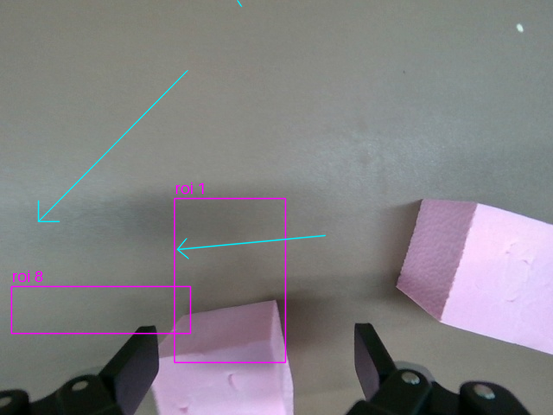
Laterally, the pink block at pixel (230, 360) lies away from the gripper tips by 13 millimeters left.
